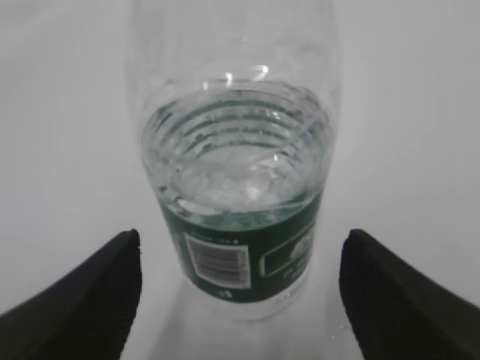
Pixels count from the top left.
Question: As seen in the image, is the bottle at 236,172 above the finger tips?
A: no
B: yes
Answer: B: yes

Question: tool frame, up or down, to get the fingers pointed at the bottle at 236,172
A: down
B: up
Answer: A: down

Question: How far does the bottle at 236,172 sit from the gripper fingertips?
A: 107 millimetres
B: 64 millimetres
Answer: A: 107 millimetres

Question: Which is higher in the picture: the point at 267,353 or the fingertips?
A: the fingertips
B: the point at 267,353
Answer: A: the fingertips

